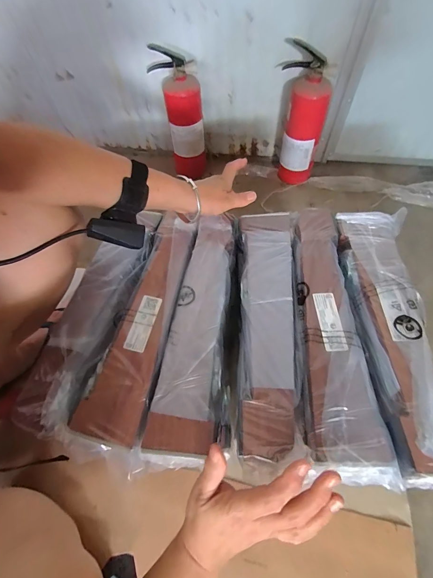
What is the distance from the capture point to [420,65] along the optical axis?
778mm

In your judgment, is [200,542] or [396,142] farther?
[396,142]

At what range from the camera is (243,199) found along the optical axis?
1.494ft

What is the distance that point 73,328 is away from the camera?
391 millimetres

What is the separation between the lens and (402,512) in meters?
0.467

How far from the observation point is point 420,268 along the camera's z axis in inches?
27.89

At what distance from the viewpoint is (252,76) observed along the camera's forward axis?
2.773 feet

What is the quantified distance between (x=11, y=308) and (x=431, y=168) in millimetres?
1263

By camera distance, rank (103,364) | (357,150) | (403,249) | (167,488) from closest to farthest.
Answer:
1. (103,364)
2. (167,488)
3. (403,249)
4. (357,150)

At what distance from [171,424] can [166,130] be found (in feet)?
3.299

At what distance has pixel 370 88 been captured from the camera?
851 mm

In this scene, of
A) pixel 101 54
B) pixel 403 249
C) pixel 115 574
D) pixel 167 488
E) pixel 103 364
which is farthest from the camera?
pixel 101 54

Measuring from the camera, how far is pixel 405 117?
880 mm

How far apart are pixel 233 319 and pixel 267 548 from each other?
14.36 inches

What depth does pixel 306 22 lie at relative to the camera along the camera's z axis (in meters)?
0.774

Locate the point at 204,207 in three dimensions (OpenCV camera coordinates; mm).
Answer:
(-19, -120, 425)

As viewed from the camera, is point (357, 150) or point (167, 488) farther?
point (357, 150)

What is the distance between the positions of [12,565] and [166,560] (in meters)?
0.175

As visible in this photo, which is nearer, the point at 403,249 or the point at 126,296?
the point at 126,296

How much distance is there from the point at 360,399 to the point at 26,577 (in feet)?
1.059

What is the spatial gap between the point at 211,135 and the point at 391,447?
3.322 feet

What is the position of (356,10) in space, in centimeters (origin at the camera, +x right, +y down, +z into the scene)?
(35.7, -71.2, 73.6)

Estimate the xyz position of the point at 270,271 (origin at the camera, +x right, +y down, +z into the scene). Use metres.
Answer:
(0.078, -0.025, 0.416)
